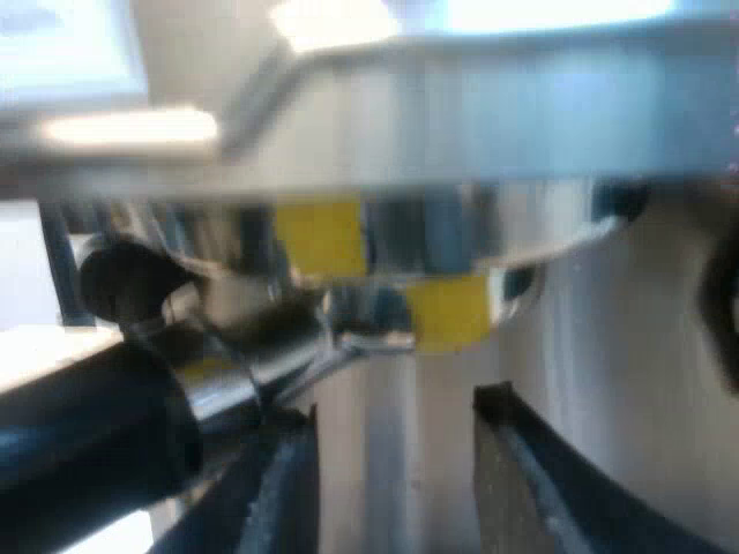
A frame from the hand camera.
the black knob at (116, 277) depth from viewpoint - 20.8 centimetres
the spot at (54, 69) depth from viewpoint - 8.3 centimetres
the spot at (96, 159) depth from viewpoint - 8.8 centimetres
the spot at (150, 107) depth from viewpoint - 8.4 centimetres
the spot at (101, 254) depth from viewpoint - 21.0 centimetres
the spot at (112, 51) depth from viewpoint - 8.2 centimetres
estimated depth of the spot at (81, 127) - 8.6 centimetres
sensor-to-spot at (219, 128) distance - 8.4 centimetres
